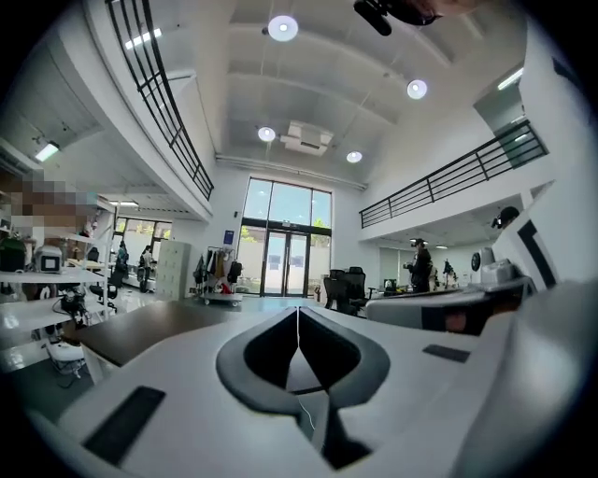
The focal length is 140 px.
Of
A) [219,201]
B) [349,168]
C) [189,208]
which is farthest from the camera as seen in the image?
[349,168]

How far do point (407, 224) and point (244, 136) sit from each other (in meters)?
6.703

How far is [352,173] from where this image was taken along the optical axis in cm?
629.7

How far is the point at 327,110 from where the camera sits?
366.8cm

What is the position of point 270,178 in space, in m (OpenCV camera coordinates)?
(-1.139, -2.449, 5.548)

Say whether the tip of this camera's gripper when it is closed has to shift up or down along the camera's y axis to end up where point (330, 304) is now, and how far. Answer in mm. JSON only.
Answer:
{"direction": "down", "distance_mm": 1132}

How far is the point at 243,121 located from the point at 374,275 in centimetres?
826.8

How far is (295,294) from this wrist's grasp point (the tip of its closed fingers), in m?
5.490

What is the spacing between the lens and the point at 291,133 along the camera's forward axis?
417.6cm

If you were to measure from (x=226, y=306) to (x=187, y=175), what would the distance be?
3300 mm

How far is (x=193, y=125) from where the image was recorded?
2.563 m

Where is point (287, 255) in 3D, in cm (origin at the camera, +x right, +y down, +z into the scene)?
(-40.7, 68.3, 534.2)

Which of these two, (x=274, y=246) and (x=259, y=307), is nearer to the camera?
(x=259, y=307)

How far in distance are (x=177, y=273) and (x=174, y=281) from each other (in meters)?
0.295

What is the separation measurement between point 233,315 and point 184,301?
3.780 m

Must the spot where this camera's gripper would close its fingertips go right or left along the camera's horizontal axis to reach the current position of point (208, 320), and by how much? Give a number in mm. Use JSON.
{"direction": "left", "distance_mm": 616}

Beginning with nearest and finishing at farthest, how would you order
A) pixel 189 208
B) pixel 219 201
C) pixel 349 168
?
pixel 189 208 → pixel 219 201 → pixel 349 168

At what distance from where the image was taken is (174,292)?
10.819 ft

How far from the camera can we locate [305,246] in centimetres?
560.9

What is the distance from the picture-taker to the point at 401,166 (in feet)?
13.141

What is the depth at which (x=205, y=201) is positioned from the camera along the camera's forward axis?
3.592 m

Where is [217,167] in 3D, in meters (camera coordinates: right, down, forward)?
(-3.132, -2.726, 4.713)

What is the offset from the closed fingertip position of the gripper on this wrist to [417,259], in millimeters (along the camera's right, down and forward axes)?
(2416, 386, 2241)

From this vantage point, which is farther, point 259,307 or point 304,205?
point 304,205

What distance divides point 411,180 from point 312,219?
394.2cm

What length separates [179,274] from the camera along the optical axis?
3452 mm

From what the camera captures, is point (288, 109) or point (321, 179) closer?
point (288, 109)
